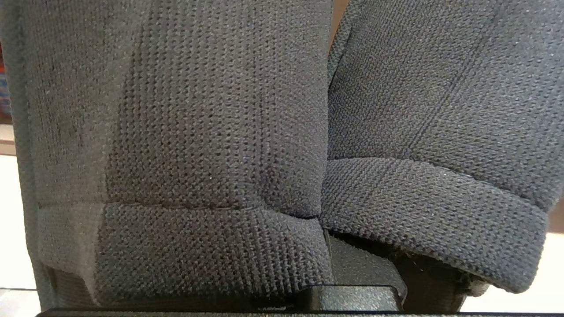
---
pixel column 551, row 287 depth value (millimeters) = 749
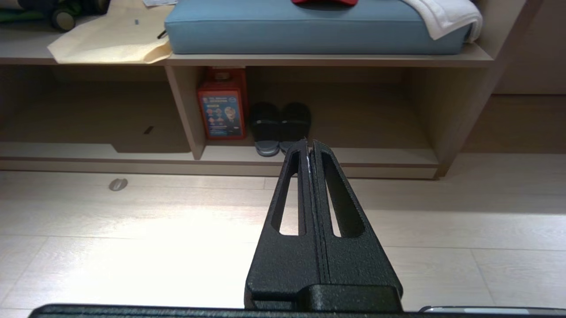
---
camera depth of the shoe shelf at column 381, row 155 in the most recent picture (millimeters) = 956
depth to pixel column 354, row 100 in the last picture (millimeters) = 1178
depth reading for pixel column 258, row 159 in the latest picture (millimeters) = 951
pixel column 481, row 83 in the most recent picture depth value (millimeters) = 723
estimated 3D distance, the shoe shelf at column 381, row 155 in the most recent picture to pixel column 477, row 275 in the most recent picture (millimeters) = 424
